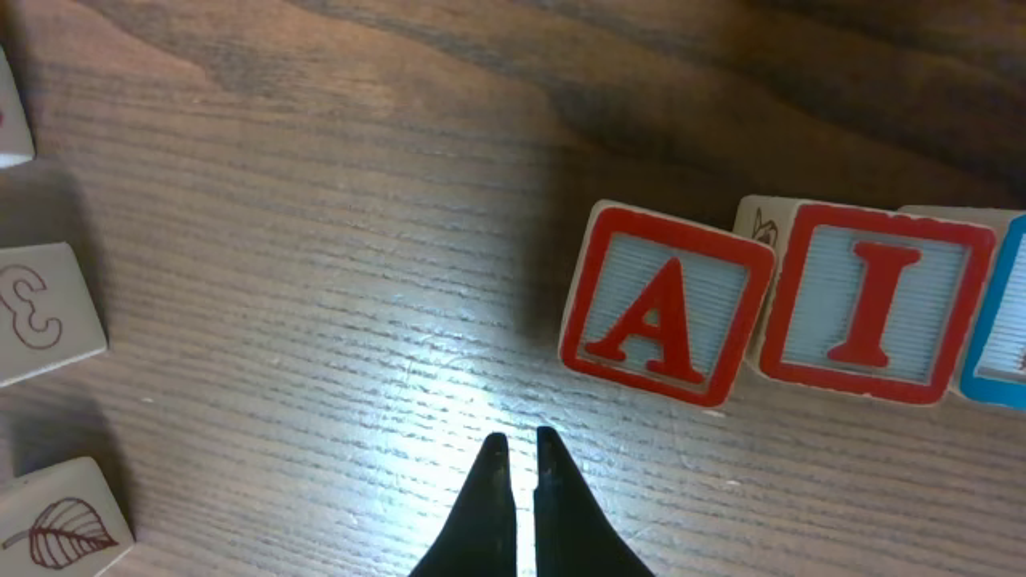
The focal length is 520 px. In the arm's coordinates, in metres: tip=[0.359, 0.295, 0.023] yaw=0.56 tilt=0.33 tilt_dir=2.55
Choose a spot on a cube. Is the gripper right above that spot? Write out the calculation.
Cube: at (52, 330)
Spot straight below the gripper: (525, 417)
Error right in the picture: about -0.113 m
Error up in the picture: about 0.019 m
Picture right, in the arm's axes = (cos(yaw), sin(yaw)) = (cos(0.56), sin(0.56)) = (0.847, 0.531)
Picture up, in the arm's axes = (-sin(yaw), cos(yaw)) = (-0.531, 0.847)
Move = error right * picture right + error up * picture up = -0.113 * (0.847, 0.531) + 0.019 * (-0.531, 0.847) = (-0.106, -0.044) m
New position = tip + move = (0.359, 0.295) + (-0.106, -0.044) = (0.253, 0.251) m
Length of the move = sqrt((-0.106)^2 + (-0.044)^2) = 0.115 m
Lined up (within 0.02 m)? 0.115 >= 0.02, so no
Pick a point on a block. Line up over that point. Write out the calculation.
Block: at (670, 278)
Spot straight below the gripper: (525, 417)
Error right in the picture: about 0.027 m
Error up in the picture: about 0.037 m
Picture right, in the arm's axes = (cos(yaw), sin(yaw)) = (cos(0.56), sin(0.56)) = (0.847, 0.531)
Picture up, in the arm's axes = (-sin(yaw), cos(yaw)) = (-0.531, 0.847)
Move = error right * picture right + error up * picture up = 0.027 * (0.847, 0.531) + 0.037 * (-0.531, 0.847) = (0.003, 0.046) m
New position = tip + move = (0.359, 0.295) + (0.003, 0.046) = (0.362, 0.341) m
Length of the move = sqrt(0.003^2 + 0.046^2) = 0.046 m
Lined up before the move (within 0.02 m)? 0.046 >= 0.02, so no
